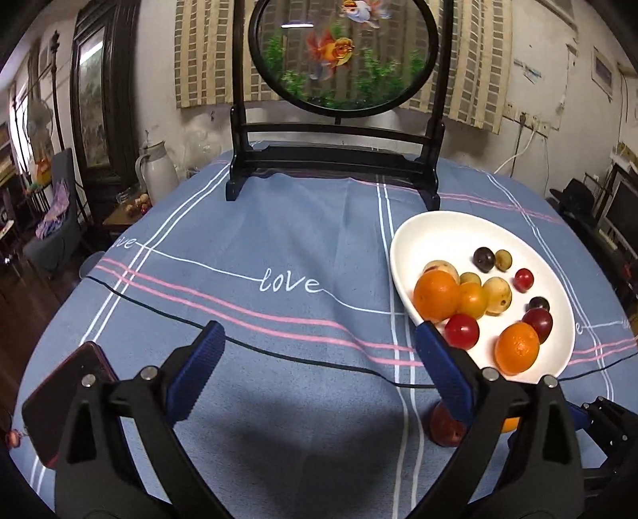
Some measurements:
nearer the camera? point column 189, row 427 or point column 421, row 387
point column 189, row 427
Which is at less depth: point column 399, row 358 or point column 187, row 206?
point column 399, row 358
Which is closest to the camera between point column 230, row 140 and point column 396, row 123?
point column 396, row 123
